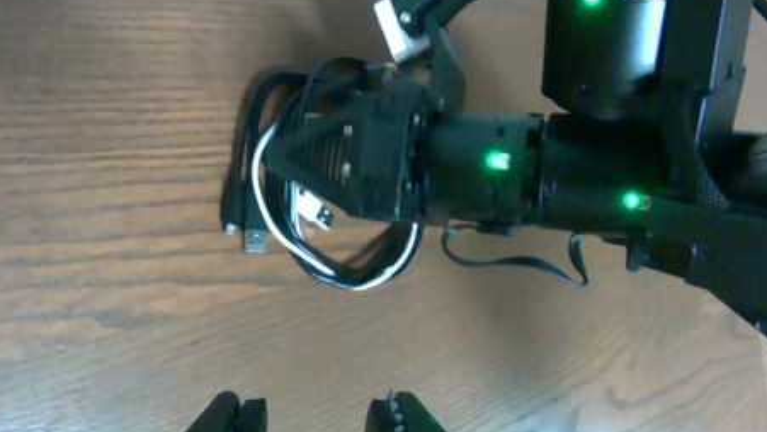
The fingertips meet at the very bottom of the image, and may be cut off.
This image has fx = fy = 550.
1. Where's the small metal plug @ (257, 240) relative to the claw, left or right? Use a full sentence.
In this image, the small metal plug @ (257, 240) sits on the gripper's left.
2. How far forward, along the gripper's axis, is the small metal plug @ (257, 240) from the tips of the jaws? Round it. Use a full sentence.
The approach depth from the fingertips to the small metal plug @ (257, 240) is about 0.22 m.
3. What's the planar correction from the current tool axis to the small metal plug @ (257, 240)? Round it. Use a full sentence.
Aligning the claw with the small metal plug @ (257, 240) in the gripper frame takes 0.04 m left and 0.08 m down.
